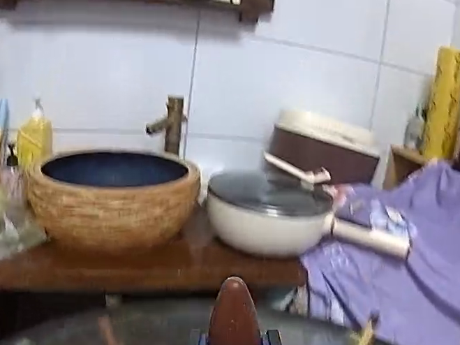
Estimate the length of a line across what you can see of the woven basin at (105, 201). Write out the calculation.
Physical size: about 34.9 cm
Edge pixels: (29, 201), (196, 201)
Size in the image = 196 - 29 = 167 px
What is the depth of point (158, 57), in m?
1.086
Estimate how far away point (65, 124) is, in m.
1.086
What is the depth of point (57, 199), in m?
0.769
